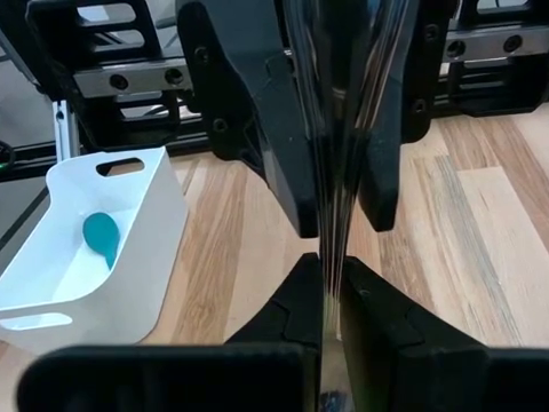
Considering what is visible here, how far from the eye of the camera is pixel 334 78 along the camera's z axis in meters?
0.081

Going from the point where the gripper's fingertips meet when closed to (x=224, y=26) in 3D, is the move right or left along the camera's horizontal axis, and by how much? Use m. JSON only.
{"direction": "left", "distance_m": 0.031}

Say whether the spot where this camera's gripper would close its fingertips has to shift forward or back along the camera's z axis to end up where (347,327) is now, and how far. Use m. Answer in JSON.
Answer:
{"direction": "back", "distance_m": 0.021}

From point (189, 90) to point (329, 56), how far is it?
0.077 metres

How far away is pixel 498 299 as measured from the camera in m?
0.267

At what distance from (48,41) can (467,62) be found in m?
0.153

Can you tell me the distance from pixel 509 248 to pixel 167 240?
310mm

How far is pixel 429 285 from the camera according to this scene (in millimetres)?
291

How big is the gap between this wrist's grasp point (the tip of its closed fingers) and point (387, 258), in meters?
0.229

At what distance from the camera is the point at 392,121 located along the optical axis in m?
0.083

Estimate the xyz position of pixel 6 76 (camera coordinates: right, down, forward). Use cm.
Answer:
(-262.4, -127.4, 379.0)

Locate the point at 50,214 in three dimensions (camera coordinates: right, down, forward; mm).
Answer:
(-236, 9, 406)

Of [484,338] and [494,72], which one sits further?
[484,338]

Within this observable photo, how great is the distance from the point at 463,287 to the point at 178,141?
40.9cm

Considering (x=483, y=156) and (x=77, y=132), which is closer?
(x=483, y=156)

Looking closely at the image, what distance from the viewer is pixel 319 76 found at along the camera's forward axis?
0.082 meters

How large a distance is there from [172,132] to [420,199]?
275 mm

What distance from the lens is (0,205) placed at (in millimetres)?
2247

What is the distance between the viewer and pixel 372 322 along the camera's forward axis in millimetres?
68

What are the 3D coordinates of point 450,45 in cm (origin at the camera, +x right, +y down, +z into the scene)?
(6.4, -5.8, 13.0)

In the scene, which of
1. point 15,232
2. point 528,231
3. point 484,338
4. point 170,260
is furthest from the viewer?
point 15,232

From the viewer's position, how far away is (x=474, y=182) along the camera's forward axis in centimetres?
35.8

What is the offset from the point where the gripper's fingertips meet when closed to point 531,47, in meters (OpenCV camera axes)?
(0.076, -0.077, 0.021)

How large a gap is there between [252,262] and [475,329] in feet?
0.646

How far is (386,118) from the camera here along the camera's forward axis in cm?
8.2

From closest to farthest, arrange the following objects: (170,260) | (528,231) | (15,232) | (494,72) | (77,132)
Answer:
1. (494,72)
2. (528,231)
3. (170,260)
4. (77,132)
5. (15,232)

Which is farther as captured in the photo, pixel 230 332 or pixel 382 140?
pixel 230 332
